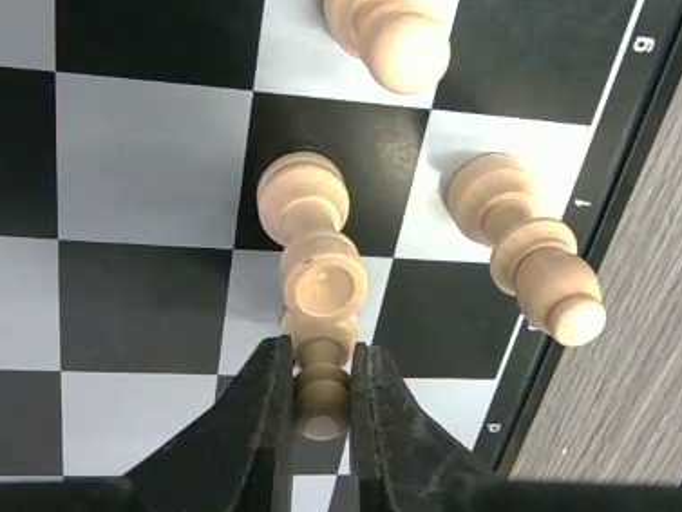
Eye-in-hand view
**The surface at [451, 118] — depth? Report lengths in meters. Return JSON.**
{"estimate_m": 0.141}

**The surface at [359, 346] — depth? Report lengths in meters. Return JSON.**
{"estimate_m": 0.136}

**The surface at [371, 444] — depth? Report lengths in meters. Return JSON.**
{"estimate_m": 0.093}

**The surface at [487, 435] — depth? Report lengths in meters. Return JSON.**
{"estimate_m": 0.191}

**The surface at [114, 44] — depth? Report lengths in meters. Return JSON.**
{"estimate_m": 0.123}

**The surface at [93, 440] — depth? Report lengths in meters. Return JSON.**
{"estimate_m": 0.169}

